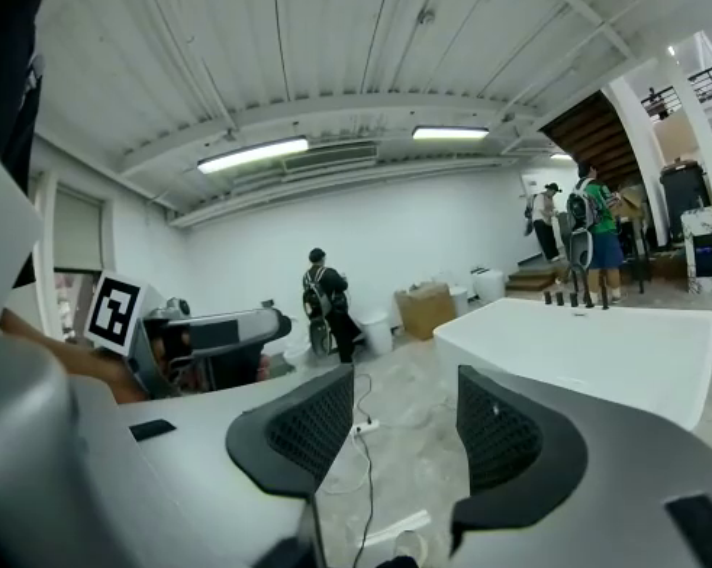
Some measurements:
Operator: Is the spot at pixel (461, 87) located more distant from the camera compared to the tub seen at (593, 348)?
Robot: yes
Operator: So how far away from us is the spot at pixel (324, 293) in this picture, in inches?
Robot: 104.5 in
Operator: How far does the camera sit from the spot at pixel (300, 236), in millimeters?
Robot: 3450 mm
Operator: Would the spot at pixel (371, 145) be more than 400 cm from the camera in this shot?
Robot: no
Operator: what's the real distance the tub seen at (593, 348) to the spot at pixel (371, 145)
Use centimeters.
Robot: 305.4 cm
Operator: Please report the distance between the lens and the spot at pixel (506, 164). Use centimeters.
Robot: 349.8 cm
